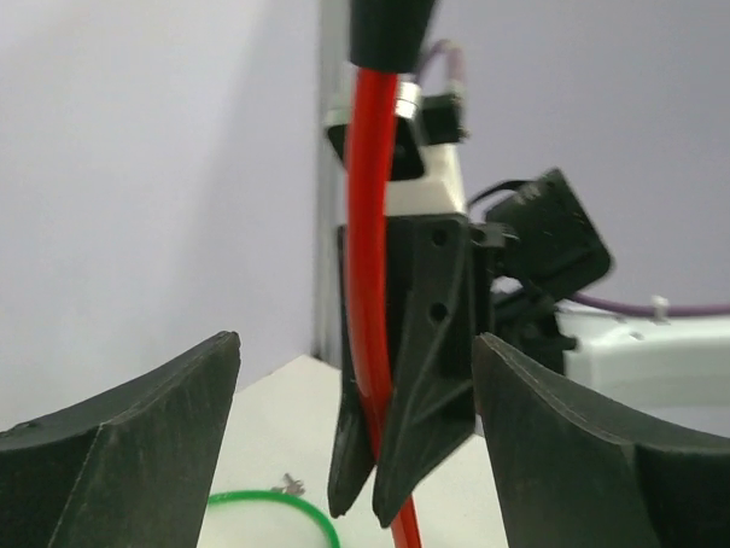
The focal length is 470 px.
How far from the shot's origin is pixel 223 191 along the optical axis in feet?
2.393

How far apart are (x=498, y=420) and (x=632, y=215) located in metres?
0.626

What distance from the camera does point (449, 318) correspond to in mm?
187

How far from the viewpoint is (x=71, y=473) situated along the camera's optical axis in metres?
0.064

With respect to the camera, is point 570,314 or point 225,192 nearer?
point 570,314

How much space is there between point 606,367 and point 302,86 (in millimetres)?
698

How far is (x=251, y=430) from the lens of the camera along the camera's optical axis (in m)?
0.787

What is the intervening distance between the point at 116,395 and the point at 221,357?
0.041 m

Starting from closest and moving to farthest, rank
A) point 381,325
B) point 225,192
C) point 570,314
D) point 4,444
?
1. point 4,444
2. point 381,325
3. point 570,314
4. point 225,192

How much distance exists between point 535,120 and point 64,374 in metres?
0.725

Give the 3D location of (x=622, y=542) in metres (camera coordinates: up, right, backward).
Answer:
(-0.039, 0.038, -0.067)

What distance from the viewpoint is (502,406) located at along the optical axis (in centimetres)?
11.9

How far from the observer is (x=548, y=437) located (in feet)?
0.296

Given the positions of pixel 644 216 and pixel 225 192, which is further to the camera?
pixel 225 192

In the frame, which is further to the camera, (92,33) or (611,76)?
(611,76)

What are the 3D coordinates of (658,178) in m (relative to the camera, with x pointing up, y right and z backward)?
(0.125, 0.382, -0.607)

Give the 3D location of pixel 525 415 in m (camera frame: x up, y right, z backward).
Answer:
(-0.031, 0.035, -0.102)

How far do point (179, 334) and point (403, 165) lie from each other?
61.8 cm

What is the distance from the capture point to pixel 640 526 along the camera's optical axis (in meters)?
0.062

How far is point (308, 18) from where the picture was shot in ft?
2.546

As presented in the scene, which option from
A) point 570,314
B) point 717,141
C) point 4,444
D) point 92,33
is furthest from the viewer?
point 717,141

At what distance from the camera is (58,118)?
0.518 metres

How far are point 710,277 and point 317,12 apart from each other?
71.7cm
